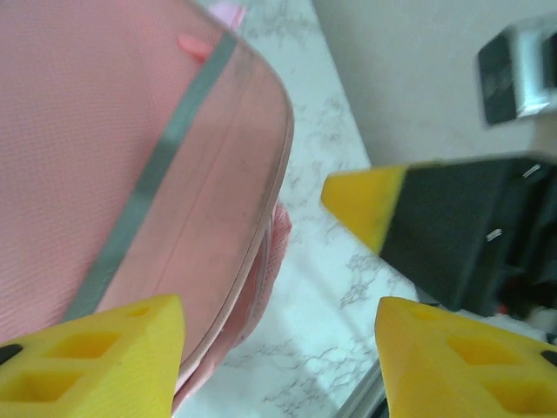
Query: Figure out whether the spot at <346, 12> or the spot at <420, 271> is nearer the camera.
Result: the spot at <420, 271>
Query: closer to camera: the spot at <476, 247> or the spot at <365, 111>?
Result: the spot at <476, 247>
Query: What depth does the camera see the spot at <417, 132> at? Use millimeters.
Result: about 529 millimeters
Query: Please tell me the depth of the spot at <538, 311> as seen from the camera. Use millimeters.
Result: about 122 millimeters
